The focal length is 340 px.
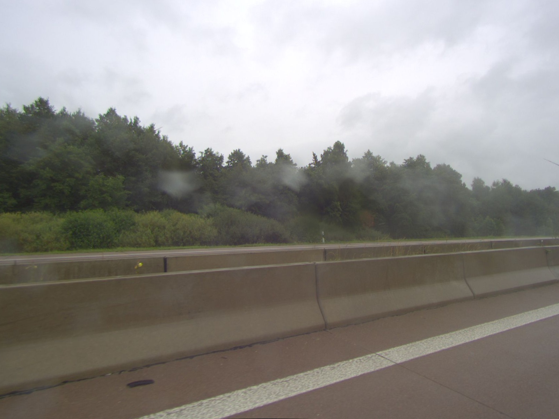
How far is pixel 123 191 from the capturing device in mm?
36784

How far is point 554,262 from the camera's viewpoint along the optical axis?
8.87 m

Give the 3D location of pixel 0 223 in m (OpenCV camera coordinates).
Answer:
(-17.17, 0.85, 20.66)

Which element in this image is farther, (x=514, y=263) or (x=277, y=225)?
(x=277, y=225)

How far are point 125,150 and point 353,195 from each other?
3895 centimetres

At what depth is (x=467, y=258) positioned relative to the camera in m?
6.75

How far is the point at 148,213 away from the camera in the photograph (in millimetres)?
27536

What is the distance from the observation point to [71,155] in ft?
118

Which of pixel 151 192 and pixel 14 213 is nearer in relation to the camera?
pixel 14 213

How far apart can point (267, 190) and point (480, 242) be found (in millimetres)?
39640

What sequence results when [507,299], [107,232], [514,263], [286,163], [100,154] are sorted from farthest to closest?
[286,163]
[100,154]
[107,232]
[514,263]
[507,299]

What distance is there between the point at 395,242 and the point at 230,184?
1607 inches

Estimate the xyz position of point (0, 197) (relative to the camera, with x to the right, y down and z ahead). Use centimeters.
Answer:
(-2649, -109, 3192)

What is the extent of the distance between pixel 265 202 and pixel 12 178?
29.5 metres

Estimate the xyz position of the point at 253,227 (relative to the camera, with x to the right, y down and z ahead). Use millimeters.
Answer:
(-2160, 1390, 28410)

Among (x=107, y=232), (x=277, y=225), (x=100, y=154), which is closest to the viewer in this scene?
(x=107, y=232)

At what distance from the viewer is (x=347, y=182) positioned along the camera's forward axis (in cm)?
6372

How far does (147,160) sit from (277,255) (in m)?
43.6

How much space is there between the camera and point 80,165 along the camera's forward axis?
37410 mm

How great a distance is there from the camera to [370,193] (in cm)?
7230

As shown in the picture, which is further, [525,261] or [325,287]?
[525,261]

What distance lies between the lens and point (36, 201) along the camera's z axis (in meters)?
34.0

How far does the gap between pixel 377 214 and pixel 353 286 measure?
69126 millimetres
